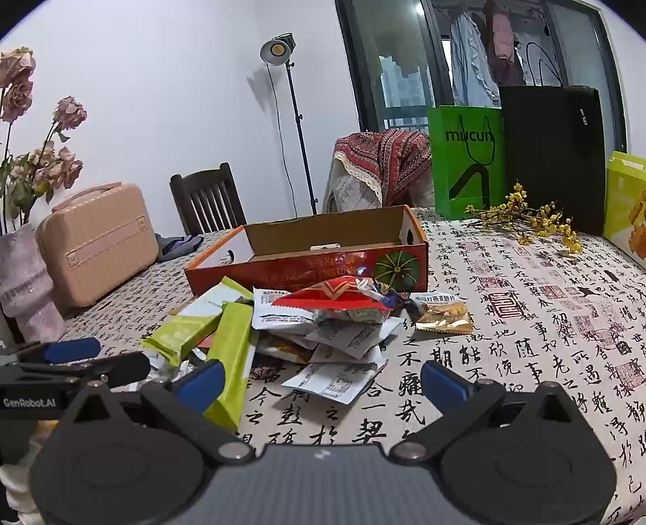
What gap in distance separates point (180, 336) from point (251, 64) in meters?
2.025

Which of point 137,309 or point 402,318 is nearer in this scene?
point 402,318

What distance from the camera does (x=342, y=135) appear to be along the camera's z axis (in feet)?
6.050

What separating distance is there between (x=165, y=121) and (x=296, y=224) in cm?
86.1

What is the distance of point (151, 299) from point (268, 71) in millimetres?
1862

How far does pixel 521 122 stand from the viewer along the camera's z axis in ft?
1.586

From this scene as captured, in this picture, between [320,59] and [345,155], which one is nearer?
[345,155]

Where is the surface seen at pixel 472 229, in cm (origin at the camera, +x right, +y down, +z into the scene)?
(31.0, -13.0, 56.8)

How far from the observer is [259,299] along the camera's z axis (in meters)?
0.309

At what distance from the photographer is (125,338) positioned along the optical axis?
394 mm

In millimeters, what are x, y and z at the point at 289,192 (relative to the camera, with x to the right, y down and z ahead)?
(-250, -712, 2076)

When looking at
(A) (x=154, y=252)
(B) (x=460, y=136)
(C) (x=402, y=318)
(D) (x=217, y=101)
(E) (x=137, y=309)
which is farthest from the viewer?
(D) (x=217, y=101)

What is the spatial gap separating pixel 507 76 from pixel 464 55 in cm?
75.4

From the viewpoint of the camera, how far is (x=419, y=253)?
1.115ft

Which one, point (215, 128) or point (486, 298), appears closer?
point (486, 298)

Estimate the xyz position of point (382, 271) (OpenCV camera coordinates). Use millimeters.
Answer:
(70, -25, 356)

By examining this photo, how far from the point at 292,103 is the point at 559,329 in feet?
6.382

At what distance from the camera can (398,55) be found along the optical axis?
1639 millimetres

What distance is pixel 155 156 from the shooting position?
35.43 inches

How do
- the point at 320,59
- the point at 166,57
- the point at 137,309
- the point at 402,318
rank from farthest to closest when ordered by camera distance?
1. the point at 320,59
2. the point at 166,57
3. the point at 137,309
4. the point at 402,318

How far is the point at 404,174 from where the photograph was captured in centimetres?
118.6

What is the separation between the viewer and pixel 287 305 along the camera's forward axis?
245 millimetres

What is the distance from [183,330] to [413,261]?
0.269 metres
